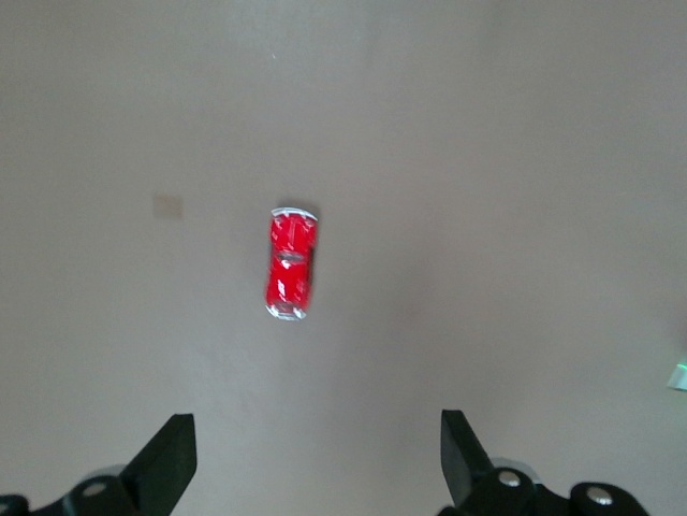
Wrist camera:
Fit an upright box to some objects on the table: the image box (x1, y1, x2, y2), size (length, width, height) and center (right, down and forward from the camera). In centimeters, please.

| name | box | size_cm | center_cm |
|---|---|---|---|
| red toy car | [265, 207, 318, 320] | [11.8, 4.5, 2.2] | [-5.4, 0.9, 42.7] |

